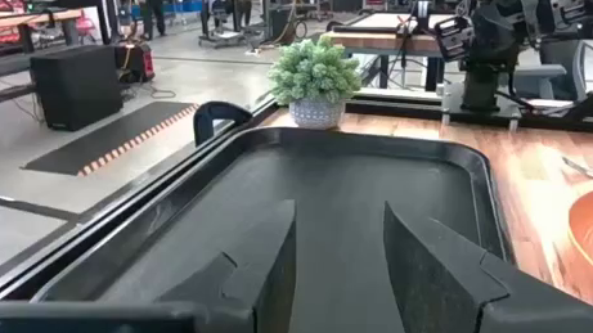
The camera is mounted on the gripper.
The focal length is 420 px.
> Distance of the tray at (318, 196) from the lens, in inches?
19.8 in
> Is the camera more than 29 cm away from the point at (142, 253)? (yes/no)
Yes
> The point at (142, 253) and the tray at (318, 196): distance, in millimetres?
204 mm
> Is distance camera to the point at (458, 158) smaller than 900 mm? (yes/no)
Yes
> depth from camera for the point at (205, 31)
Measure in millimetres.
6245 mm
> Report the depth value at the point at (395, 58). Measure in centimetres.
185.2 cm
